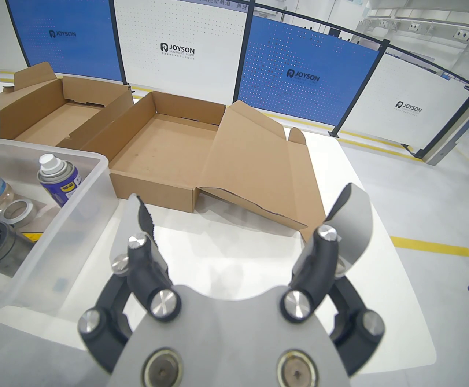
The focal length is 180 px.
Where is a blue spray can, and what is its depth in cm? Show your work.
Location: (59, 176)
Endpoints: (44, 188), (70, 162)
Size in pixels = √((70 - 44)² + (188 - 162)²) = 37 px
True size ≈ 4.4 cm
Depth = focal length × true size / size in pixels = 180 × 4.4 / 37 = 21.4 cm
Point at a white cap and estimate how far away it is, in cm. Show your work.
Location: (51, 164)
Endpoints: (50, 153), (53, 173)
Size in pixels = √((53 - 50)² + (173 - 153)²) = 20 px
True size ≈ 2.4 cm
Depth = focal length × true size / size in pixels = 180 × 2.4 / 20 = 21.6 cm
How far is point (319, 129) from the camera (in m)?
2.331
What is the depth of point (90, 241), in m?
0.240
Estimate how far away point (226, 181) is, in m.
0.309
